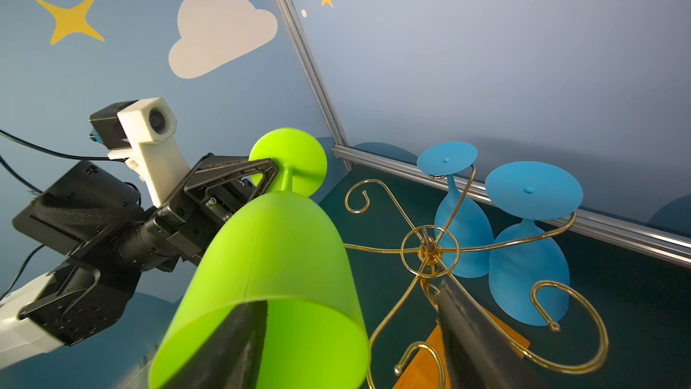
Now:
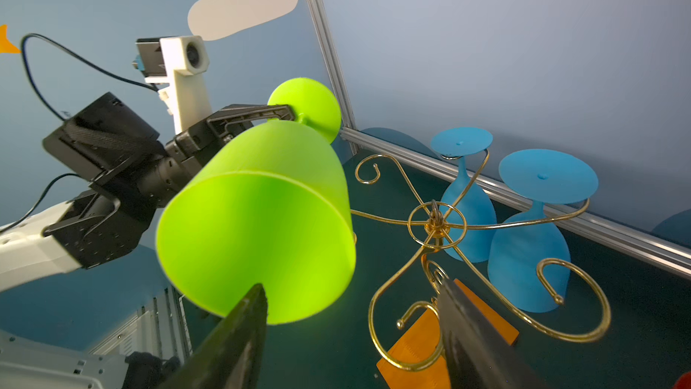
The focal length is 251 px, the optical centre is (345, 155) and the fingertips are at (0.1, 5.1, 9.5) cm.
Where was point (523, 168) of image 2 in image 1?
[509, 184]
